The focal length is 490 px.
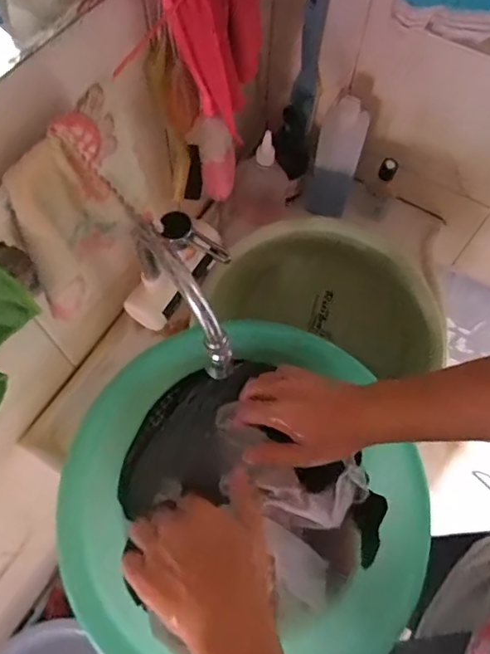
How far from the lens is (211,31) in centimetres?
41.4

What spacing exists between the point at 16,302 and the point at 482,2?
45.5 centimetres

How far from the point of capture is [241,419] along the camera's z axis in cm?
51.2

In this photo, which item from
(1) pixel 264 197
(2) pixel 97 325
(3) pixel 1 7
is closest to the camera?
(2) pixel 97 325

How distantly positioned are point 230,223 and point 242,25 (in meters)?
0.32

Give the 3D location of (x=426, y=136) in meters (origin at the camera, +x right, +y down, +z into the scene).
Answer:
(0.246, -0.261, 0.646)

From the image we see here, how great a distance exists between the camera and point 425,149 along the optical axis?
0.67 m

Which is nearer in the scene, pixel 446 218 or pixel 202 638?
pixel 202 638

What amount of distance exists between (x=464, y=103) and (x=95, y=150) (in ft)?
1.46

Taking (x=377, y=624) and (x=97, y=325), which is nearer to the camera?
(x=377, y=624)

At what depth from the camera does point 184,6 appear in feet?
1.30

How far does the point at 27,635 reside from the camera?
2.985 ft

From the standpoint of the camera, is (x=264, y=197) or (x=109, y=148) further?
(x=264, y=197)

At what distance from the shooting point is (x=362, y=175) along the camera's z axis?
76.0 centimetres

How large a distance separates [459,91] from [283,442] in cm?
44.6

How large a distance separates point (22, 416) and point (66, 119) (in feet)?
1.55

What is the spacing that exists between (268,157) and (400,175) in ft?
0.70

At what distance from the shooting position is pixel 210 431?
62.5cm

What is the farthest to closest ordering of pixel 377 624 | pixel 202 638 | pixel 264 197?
pixel 264 197 > pixel 377 624 > pixel 202 638

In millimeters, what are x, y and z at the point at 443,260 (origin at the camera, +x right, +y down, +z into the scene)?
(337, -119, 831)

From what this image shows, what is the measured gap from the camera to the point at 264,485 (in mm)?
513

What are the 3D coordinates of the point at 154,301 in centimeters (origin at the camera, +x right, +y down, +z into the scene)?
(-11.2, -3.6, 61.7)

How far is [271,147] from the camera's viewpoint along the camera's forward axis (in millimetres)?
649
